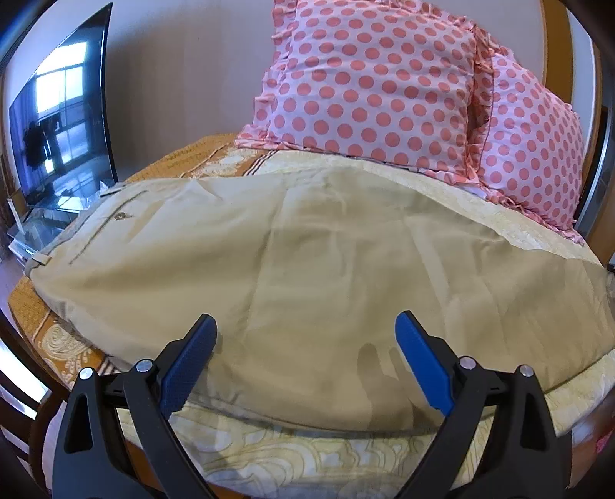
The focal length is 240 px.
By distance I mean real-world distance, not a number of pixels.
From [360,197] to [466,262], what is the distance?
13.1 centimetres

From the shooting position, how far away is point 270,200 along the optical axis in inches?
8.51

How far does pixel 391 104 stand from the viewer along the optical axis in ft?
1.18

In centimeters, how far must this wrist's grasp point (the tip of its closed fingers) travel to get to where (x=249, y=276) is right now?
4.7

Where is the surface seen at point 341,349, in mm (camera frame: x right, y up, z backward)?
(19, -55, -121)

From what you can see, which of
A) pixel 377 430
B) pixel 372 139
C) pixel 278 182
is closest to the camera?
pixel 377 430

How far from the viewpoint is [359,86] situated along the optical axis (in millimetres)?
354

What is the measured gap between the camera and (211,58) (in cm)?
42.8

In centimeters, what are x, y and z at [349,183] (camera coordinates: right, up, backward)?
(4.6, 7.3, -24.9)

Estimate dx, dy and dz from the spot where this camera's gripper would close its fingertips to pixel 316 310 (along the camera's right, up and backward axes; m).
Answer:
(0.006, -0.002, -0.011)

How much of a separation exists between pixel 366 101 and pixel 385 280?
35.6cm

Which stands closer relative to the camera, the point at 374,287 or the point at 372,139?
the point at 374,287

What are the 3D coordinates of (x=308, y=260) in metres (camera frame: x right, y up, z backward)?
(0.001, -0.007, -0.174)

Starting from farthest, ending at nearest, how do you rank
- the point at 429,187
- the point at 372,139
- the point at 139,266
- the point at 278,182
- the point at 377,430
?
the point at 372,139 → the point at 429,187 → the point at 278,182 → the point at 139,266 → the point at 377,430

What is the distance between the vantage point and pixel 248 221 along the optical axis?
0.18 m

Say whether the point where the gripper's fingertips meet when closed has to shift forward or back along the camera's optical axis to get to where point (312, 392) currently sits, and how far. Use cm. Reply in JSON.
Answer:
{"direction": "back", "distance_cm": 3.1}

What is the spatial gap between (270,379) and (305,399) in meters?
0.02

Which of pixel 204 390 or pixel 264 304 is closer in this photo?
pixel 204 390

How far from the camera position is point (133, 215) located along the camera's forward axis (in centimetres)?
17.2

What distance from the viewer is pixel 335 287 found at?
0.16m

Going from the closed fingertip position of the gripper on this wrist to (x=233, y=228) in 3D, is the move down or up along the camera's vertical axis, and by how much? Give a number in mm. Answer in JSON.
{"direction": "up", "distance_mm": 50}

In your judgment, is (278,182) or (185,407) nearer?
(185,407)

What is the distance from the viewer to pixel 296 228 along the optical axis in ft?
0.62

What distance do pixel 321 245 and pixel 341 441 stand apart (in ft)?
0.46

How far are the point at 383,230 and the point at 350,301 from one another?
0.10 metres

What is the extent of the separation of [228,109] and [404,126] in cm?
43.5

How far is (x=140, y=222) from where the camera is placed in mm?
164
